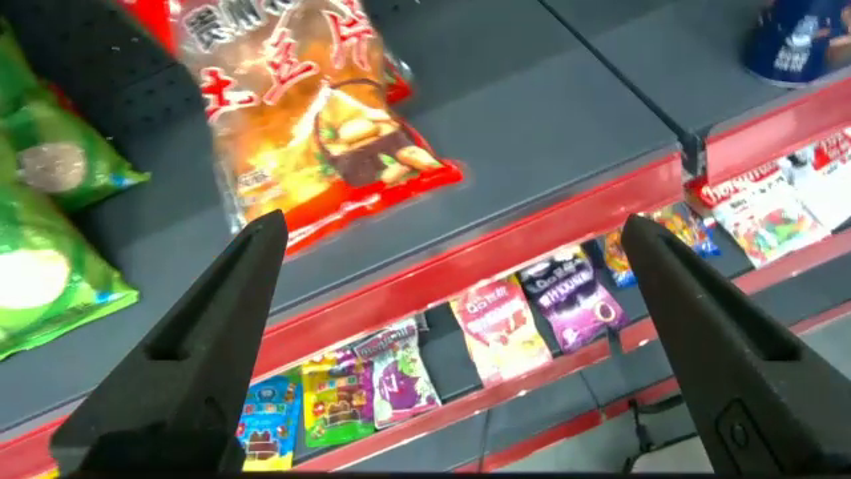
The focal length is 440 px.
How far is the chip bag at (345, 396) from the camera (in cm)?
70.5
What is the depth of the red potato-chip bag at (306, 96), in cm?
32.7
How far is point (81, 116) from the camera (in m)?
0.465
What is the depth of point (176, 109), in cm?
48.7
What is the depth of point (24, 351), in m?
0.373
